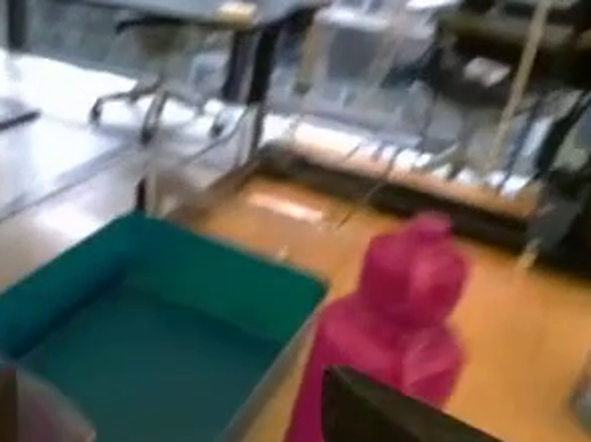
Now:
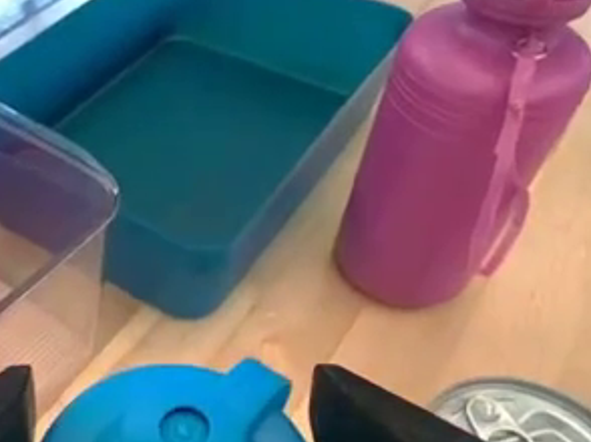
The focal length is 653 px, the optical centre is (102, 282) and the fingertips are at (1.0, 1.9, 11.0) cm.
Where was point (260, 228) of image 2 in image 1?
out of view
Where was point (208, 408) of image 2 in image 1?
out of view
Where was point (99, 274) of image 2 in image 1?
out of view
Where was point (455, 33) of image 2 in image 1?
[358, 319]
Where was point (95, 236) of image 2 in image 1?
out of view
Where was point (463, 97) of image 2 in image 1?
[369, 369]
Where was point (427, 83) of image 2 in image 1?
[341, 354]
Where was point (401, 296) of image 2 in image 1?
out of view
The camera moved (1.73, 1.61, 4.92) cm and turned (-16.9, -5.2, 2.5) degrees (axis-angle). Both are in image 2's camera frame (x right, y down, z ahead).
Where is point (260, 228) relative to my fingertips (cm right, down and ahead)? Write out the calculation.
In image 1: out of view, so can't triangulate
Depth by eye ≈ 30.8 cm
Right of the camera = (x - centre x) × depth / focal length = (260 - 102) × 30.8 / 653 = 7.5 cm
Down from the camera = (y - centre y) × depth / focal length = (228 - 282) × 30.8 / 653 = -2.5 cm
From the fingertips = (right, down, depth) - fingertips = (7.5, -2.5, 30.8) - (1.0, 1.9, 11.0) = (6.5, -4.4, 19.8) cm
Would the fingertips close on that exact spot? no
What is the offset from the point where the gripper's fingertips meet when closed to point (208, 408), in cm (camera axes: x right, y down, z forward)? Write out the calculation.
In image 1: out of view, so can't triangulate
Depth by eye ≈ 9.1 cm
Right of the camera = (x - centre x) × depth / focal length = (208 - 102) × 9.1 / 653 = 1.5 cm
Down from the camera = (y - centre y) × depth / focal length = (408 - 282) × 9.1 / 653 = 1.8 cm
From the fingertips = (right, down, depth) - fingertips = (1.5, 1.8, 9.1) - (1.0, 1.9, 11.0) = (0.5, -0.1, -1.9) cm
Would the fingertips close on that exact spot? yes
